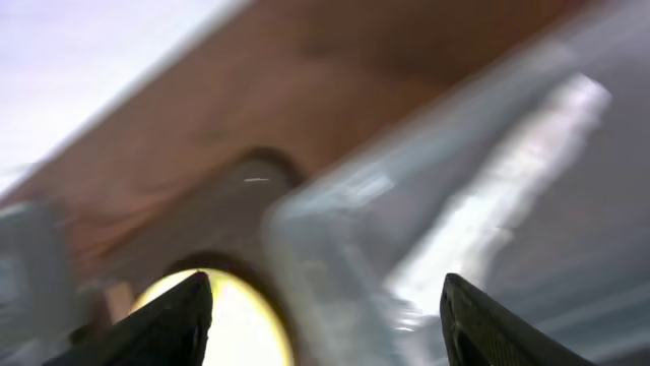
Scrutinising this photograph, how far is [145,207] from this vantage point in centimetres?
38.4

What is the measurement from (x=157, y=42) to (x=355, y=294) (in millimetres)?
317

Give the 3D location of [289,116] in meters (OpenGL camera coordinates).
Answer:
(-0.031, 0.064, -0.323)

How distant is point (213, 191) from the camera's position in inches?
13.64

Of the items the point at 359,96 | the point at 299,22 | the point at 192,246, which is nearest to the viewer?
the point at 359,96

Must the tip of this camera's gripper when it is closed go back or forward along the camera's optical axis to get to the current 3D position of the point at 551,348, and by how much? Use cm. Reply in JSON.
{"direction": "back", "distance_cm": 3.7}

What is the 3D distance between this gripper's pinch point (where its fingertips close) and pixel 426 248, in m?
0.195

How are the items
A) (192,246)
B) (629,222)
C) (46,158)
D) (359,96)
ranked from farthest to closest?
(46,158) > (192,246) > (359,96) > (629,222)

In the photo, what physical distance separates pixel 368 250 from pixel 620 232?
17.9 cm

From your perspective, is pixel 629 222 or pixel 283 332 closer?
pixel 629 222

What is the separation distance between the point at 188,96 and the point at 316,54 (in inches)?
6.16

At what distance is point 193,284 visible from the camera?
0.085m

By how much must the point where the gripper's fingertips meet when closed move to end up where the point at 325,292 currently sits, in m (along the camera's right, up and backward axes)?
(0.003, -0.066, -0.204)

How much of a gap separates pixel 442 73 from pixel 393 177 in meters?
0.095

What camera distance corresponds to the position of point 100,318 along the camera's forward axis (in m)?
0.397

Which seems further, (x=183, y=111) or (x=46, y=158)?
(x=46, y=158)

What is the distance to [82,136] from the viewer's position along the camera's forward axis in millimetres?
427

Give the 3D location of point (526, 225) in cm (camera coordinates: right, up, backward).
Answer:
(15.3, -3.3, -24.6)

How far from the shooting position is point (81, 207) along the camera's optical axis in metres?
0.424

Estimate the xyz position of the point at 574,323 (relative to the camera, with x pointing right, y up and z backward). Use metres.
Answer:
(0.181, -0.102, -0.234)

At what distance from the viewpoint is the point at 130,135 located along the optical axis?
399 millimetres

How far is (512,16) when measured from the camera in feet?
0.845

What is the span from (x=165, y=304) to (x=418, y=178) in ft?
0.769

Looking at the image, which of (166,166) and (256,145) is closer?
(256,145)

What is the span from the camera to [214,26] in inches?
13.78

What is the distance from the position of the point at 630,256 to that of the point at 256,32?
0.367 metres

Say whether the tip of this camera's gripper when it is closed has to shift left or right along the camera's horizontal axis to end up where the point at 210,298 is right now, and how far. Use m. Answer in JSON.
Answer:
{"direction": "left", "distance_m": 0.033}
